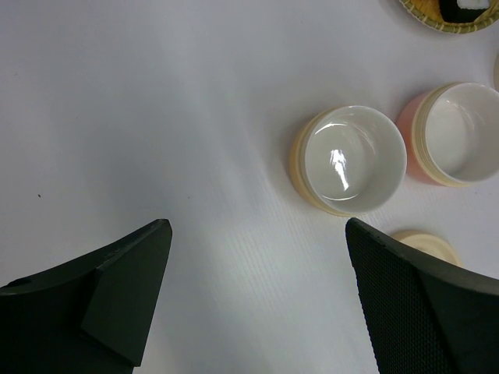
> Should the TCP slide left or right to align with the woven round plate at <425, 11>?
Right, judging by the image.
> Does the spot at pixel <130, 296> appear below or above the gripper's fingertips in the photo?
In the photo, the spot at pixel <130, 296> is below the gripper's fingertips.
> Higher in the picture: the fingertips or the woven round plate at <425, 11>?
The woven round plate at <425, 11> is higher in the picture.
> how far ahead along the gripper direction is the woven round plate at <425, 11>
Around 11.9 inches to go.
